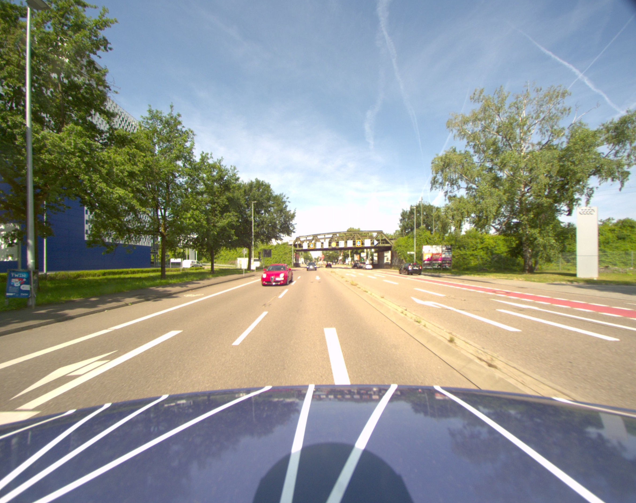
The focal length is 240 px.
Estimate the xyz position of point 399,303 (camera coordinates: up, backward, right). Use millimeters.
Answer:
(-1976, -9233, 3057)

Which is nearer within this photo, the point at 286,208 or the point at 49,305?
the point at 49,305

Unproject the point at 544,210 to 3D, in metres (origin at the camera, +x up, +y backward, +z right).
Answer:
(3.67, -23.02, 20.68)

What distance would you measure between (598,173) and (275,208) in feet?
117

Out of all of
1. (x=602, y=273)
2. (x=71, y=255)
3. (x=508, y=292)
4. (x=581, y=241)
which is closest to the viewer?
(x=508, y=292)

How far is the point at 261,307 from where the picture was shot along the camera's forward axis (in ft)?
29.3

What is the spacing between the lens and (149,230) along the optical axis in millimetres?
20829

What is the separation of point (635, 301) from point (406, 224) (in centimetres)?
5619

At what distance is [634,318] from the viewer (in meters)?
7.59

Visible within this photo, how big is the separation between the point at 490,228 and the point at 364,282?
14803mm

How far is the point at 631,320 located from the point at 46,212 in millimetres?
24090

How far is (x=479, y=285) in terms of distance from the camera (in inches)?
710

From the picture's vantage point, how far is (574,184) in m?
22.0

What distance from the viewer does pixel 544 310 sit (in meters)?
8.67

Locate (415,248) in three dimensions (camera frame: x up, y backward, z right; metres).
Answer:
(0.42, -45.77, 17.90)

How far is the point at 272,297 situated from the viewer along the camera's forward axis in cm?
1124

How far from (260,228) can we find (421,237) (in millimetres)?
29884

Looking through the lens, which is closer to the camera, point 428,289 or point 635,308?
point 635,308

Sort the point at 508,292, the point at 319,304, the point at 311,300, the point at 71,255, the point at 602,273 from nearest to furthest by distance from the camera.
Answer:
the point at 319,304 < the point at 311,300 < the point at 508,292 < the point at 602,273 < the point at 71,255

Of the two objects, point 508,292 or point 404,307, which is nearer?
point 404,307

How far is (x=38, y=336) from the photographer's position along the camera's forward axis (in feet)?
18.9

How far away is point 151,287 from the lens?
14.4 m

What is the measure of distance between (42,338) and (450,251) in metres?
40.0
